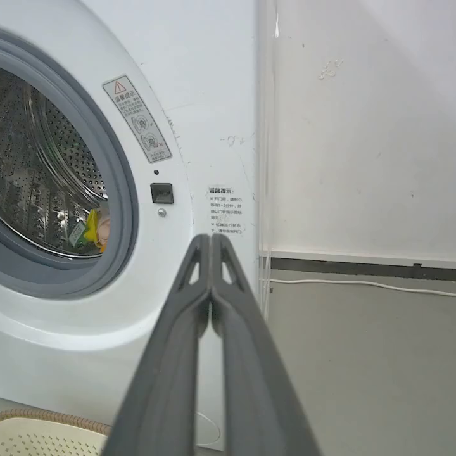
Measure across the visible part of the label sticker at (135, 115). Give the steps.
True span ≈ 8.0 cm
Edges: (114, 80), (162, 159)
Apparent span = √((162 − 114)² + (159 − 80)²) = 92 px
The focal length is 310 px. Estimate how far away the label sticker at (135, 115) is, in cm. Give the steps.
Distance = focal length × true span ÷ apparent span = 310 × 8.0 ÷ 92 = 27.0 cm
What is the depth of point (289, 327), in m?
0.739
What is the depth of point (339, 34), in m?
0.634
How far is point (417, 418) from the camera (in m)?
0.533
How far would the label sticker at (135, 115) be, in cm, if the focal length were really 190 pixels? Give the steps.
Distance = focal length × true span ÷ apparent span = 190 × 8.0 ÷ 92 = 16.5 cm
